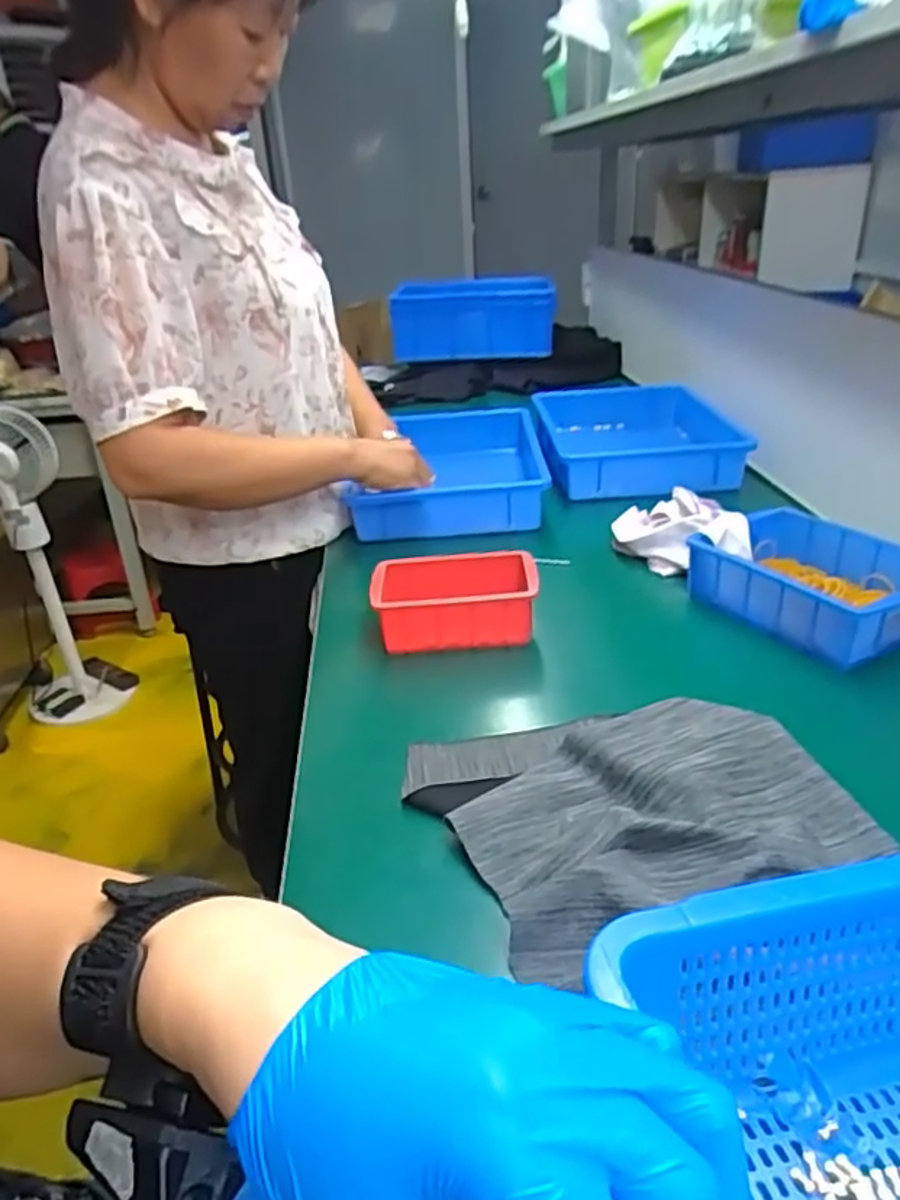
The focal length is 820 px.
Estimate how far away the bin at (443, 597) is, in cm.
77.0
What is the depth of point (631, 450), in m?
1.142
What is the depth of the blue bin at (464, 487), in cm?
111.8
